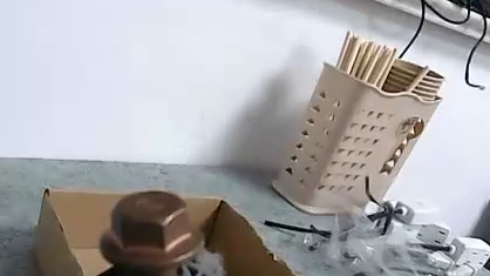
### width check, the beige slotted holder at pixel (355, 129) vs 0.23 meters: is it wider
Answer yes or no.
no

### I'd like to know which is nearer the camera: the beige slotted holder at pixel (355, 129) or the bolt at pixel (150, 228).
the bolt

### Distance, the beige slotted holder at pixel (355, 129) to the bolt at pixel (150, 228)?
61.7 centimeters

